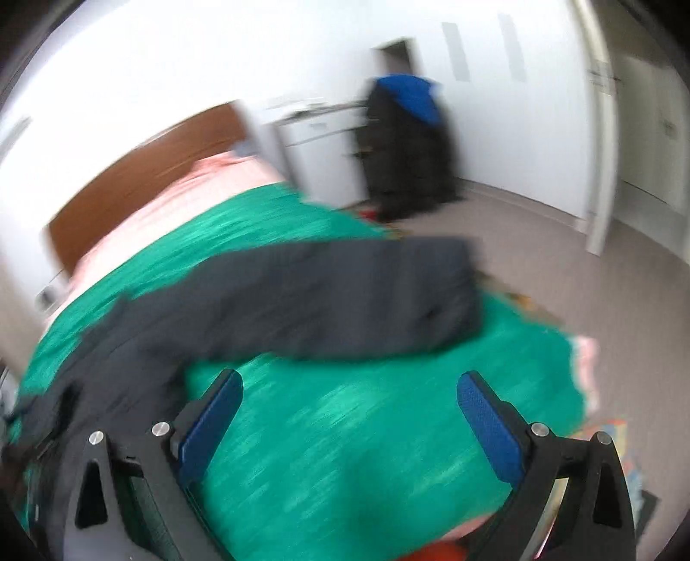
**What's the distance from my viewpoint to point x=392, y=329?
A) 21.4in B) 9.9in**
B)

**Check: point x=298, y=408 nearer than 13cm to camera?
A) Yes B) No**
B)

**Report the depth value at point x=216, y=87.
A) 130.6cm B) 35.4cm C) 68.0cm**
A)

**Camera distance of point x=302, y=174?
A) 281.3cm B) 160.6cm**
B)

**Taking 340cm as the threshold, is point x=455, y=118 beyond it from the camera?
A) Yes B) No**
B)

